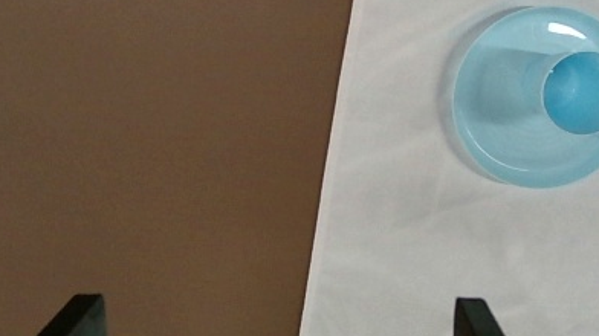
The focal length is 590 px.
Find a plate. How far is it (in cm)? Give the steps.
Pixel: (503, 138)
Edge pixels: (540, 6), (540, 187)
Size in pixels = 187 − 6 = 181 px
Physical size ≈ 18.5 cm
Depth = focal length × physical size ÷ size in pixels = 590 × 18.5 ÷ 181 = 60.3 cm
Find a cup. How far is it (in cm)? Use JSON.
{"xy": [582, 90], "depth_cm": 56.1}
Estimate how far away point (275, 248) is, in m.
0.64
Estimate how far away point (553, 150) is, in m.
0.61
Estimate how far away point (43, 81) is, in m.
0.62
